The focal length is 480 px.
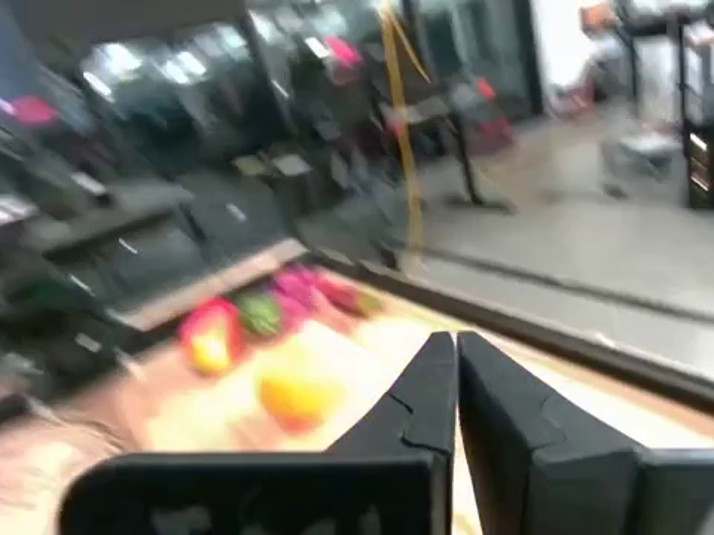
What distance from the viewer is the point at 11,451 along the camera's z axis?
0.554 meters

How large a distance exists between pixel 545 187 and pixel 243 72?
238.3 centimetres

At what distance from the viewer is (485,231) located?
116.60 inches

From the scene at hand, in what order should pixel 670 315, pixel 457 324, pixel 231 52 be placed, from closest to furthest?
pixel 457 324 < pixel 670 315 < pixel 231 52

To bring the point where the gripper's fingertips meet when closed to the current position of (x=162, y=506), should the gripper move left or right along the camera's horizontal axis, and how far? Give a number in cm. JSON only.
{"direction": "left", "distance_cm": 3.8}

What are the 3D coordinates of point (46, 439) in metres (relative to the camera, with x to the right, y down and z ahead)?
(-0.327, 0.183, 0.551)

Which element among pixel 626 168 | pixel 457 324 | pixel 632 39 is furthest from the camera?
pixel 626 168

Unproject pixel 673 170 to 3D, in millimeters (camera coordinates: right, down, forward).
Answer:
(2055, -636, 2900)

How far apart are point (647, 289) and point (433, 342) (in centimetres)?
217.2

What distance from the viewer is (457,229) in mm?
3121

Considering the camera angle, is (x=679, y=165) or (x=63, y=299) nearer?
(x=63, y=299)

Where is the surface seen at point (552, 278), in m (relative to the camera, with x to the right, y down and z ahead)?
(0.938, 0.053, 2.215)

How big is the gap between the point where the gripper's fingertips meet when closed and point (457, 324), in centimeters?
44.0

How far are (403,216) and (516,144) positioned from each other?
1771 millimetres

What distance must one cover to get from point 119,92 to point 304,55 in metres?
1.320

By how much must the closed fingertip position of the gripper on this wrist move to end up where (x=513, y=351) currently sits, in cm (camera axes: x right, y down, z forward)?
(13.1, 6.4, 35.3)

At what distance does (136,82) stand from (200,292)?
3108 mm

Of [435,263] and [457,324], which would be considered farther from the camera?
[435,263]

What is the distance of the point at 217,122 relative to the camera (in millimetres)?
3639

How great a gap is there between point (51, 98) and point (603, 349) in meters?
1.022

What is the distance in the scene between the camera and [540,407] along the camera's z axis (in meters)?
0.066

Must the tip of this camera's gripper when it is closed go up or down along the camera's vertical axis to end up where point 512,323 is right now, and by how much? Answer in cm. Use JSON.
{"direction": "down", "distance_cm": 4.1}

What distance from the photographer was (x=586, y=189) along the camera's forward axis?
3.156 meters

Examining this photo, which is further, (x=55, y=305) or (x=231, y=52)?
(x=231, y=52)

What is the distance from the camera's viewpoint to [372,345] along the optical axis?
0.550 m

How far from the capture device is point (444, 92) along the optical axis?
2.882 m

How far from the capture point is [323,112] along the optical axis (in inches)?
94.63
